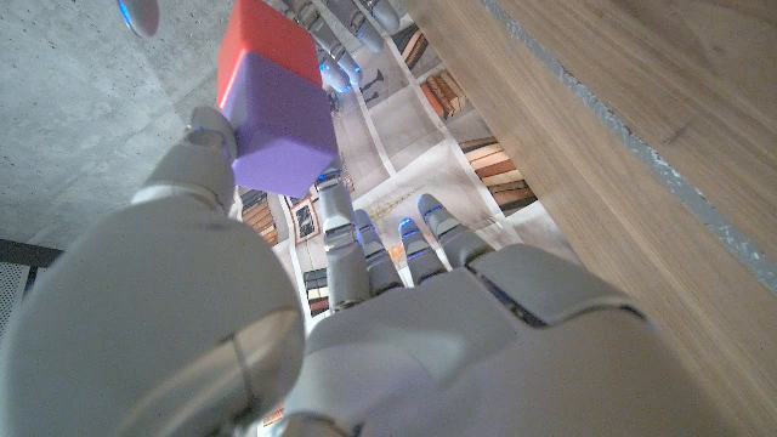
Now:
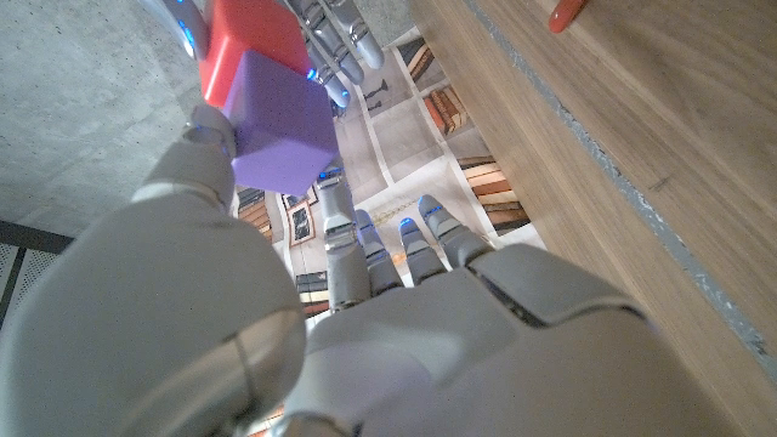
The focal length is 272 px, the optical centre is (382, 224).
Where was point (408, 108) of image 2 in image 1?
[406, 96]
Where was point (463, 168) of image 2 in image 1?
[465, 151]
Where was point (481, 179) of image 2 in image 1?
[484, 160]
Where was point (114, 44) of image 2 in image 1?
[108, 55]
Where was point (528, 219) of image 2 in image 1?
[535, 196]
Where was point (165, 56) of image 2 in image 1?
[159, 63]
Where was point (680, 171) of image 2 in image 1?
[697, 119]
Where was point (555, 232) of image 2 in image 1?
[564, 206]
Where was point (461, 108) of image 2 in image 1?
[460, 92]
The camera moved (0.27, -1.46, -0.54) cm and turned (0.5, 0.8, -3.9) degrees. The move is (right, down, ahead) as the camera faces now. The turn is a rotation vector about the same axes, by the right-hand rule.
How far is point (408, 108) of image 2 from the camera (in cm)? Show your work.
Same point in image 1: (406, 96)
Lens distortion: small, but non-square pixels can throw off triangulation
Estimated depth ≈ 72.3 cm
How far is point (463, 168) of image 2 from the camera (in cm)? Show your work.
Same point in image 1: (465, 151)
Lens distortion: small
Corrected for the turn = (465, 151) rotated by (-0.5, -0.8, 3.9) degrees = (465, 159)
Shift in y = 159 − 168 = -9 px, too small to triangulate
Estimated depth ≈ 59.5 cm
